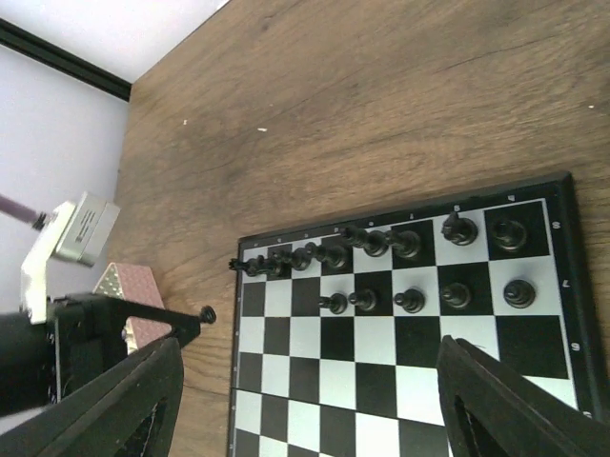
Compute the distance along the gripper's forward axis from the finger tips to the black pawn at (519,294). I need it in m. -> 0.096m from the fingertips.
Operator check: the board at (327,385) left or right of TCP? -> The board? right.
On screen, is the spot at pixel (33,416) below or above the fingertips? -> The spot at pixel (33,416) appears below the fingertips in the image.
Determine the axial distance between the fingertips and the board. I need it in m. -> Estimated 0.128m.
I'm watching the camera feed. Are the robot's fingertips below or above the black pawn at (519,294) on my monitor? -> In the photo, the robot's fingertips are below the black pawn at (519,294).
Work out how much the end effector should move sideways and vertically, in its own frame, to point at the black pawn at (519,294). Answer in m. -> Move 0.115m right and 0.046m down.
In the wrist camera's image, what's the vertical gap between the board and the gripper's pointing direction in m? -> Offset is 0.149m down.
